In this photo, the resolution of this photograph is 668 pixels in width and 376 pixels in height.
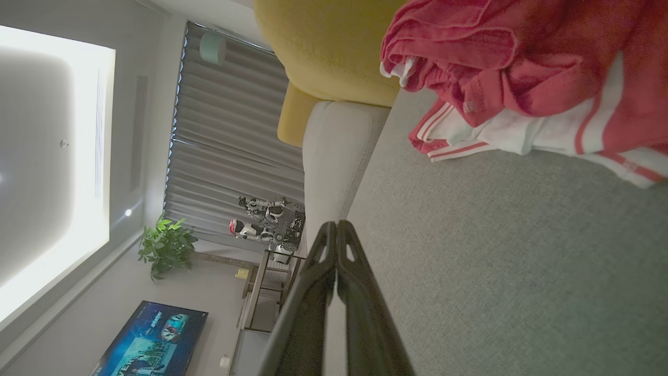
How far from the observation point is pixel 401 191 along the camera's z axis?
0.29 m

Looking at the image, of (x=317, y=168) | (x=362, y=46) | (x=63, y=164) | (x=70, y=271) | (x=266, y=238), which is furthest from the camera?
(x=266, y=238)

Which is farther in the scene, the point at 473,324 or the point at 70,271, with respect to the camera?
the point at 70,271

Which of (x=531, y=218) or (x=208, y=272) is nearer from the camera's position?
(x=531, y=218)

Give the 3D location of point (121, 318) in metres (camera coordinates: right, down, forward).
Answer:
(-2.279, 1.174, 2.670)

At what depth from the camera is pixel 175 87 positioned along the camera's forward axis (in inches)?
132.47

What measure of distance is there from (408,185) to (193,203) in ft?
14.43

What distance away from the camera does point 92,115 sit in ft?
8.32

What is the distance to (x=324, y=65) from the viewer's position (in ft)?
1.76

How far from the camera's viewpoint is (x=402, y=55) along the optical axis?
0.18 metres

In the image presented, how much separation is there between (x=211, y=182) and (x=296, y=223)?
150.9 cm

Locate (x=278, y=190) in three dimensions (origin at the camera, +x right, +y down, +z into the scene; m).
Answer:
(-0.894, -0.294, 4.094)

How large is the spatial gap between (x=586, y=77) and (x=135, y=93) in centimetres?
411.3

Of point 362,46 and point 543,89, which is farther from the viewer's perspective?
point 362,46

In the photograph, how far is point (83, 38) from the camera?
210.7 cm

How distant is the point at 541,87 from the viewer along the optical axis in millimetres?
119

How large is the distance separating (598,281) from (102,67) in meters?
3.65

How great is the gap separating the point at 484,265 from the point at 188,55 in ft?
13.91

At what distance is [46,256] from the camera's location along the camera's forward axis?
2493mm

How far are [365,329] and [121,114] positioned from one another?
3939 mm

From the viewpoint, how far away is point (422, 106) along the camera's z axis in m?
0.30

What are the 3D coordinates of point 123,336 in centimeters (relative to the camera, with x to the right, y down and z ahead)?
(-205.7, 124.9, 242.6)

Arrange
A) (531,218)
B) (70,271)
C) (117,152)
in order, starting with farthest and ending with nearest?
(117,152), (70,271), (531,218)
